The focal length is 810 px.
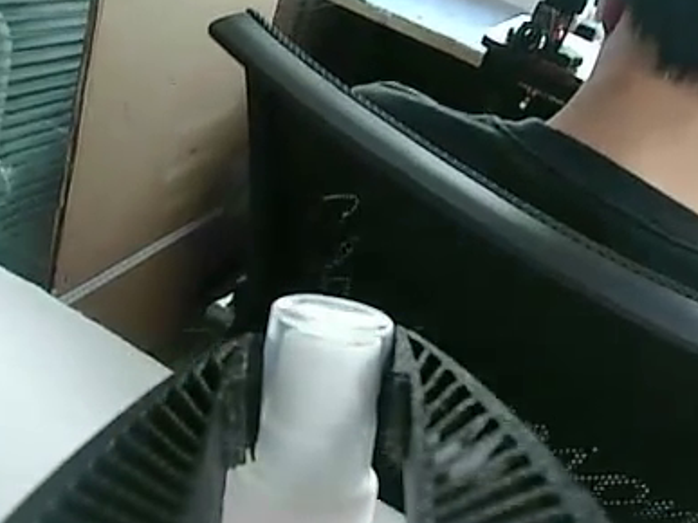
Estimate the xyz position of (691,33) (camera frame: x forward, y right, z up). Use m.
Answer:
(0.437, 0.183, 0.122)

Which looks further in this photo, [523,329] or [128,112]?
[128,112]

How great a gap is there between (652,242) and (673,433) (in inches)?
3.98

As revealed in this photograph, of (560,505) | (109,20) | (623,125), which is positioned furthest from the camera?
(109,20)

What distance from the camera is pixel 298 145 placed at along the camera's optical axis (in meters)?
0.491

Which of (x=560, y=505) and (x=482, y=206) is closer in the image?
(x=560, y=505)

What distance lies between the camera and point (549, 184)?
461 millimetres

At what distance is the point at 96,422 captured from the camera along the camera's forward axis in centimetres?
40.1

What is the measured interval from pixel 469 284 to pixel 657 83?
154 mm

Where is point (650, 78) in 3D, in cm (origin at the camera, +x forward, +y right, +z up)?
(45.7, 16.8, 10.2)

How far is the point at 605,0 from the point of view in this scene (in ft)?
1.613

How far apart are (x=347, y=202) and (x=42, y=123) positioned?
2.139 ft

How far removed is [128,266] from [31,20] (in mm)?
401

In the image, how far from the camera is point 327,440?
140mm

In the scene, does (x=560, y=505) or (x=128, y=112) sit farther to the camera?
(x=128, y=112)

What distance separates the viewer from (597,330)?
0.404 metres

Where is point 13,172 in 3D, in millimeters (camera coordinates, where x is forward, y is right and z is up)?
(1001, -414, 110)

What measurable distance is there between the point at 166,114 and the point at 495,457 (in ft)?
3.507

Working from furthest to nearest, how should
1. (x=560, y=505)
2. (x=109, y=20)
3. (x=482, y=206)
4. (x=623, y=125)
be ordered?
(x=109, y=20)
(x=623, y=125)
(x=482, y=206)
(x=560, y=505)

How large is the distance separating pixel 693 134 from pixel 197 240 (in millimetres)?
1002

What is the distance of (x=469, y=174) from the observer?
1.277ft

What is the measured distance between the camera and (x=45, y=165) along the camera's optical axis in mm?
1042

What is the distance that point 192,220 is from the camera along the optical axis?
4.300 feet
